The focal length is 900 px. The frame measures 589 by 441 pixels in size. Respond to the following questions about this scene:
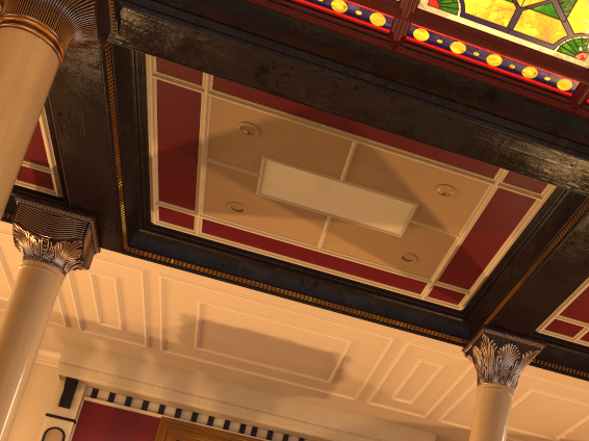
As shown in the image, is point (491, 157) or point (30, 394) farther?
point (30, 394)

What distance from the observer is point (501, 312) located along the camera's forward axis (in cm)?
824

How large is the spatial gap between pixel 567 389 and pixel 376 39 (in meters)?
5.93

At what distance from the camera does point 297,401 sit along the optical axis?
12777mm

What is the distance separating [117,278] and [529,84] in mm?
5861

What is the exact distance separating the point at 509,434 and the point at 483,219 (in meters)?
5.60

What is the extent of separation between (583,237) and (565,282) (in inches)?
28.7

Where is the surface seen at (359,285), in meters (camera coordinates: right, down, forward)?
(0.63, 0.62, 9.05)

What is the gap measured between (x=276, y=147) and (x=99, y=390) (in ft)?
21.9

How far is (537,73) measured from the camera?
6.01 m

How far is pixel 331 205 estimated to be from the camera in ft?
26.3

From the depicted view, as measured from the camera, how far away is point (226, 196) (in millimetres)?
8305

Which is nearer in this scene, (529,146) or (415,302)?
(529,146)

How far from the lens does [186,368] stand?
12.7m

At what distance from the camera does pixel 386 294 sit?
9.05m

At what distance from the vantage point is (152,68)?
7.04 metres

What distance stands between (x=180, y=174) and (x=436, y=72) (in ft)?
9.22

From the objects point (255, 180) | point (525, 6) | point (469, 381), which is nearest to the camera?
point (525, 6)

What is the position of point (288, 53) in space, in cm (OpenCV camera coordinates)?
(-3, -100, 612)

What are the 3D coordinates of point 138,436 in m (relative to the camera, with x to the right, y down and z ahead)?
(-2.14, 2.95, 12.67)

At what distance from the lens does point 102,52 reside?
6.56 metres

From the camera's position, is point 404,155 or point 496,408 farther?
point 496,408

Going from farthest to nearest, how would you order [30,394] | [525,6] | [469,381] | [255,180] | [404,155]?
[30,394], [469,381], [255,180], [404,155], [525,6]
